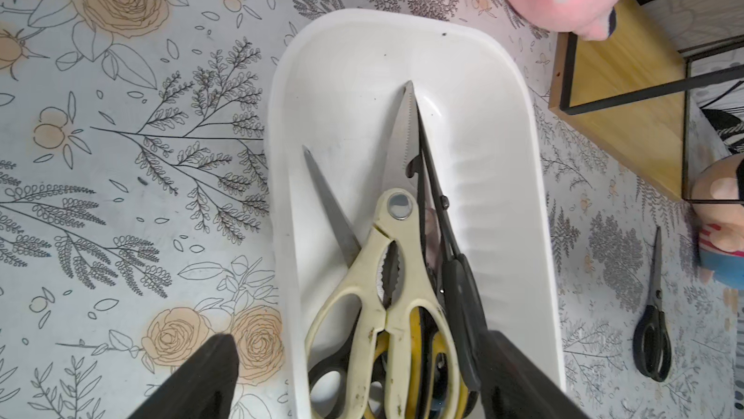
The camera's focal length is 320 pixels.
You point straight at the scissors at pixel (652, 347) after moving 0.333 m right and 0.236 m down.
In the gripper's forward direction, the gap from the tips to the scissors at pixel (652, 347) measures 0.164 m.
